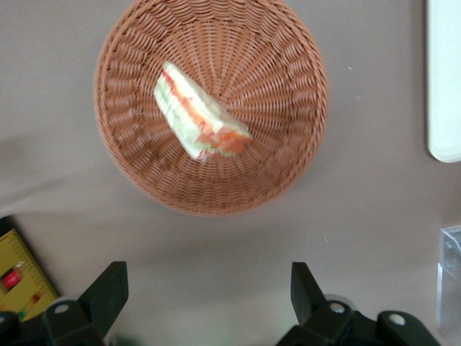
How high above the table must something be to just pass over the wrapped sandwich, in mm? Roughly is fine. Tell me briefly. It reaches 130 mm.
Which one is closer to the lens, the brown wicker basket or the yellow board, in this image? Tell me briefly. The brown wicker basket is nearer.
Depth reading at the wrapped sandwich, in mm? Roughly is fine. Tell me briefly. Depth: 288 mm.
